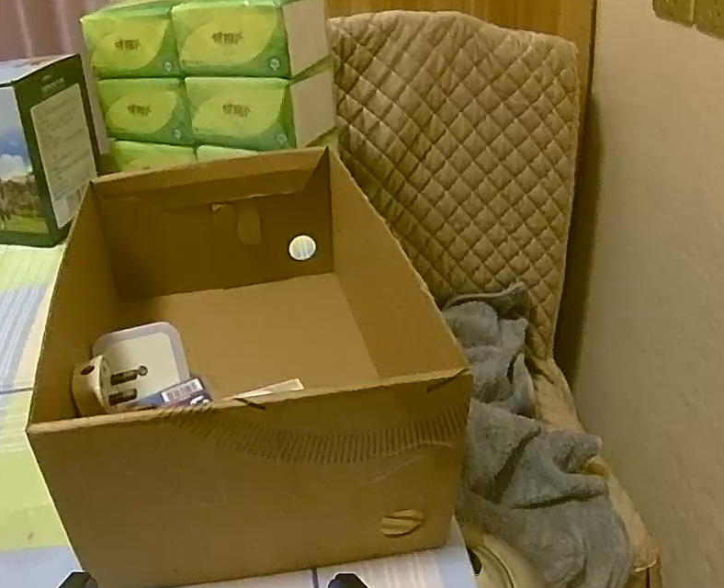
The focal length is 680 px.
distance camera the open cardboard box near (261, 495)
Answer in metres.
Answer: about 0.335m
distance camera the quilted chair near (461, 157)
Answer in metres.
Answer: about 0.945m
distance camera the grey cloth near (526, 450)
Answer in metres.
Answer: about 0.828m
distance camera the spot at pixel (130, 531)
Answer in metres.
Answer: about 0.328m
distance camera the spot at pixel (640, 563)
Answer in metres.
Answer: about 0.780m
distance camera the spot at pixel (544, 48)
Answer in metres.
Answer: about 0.906m
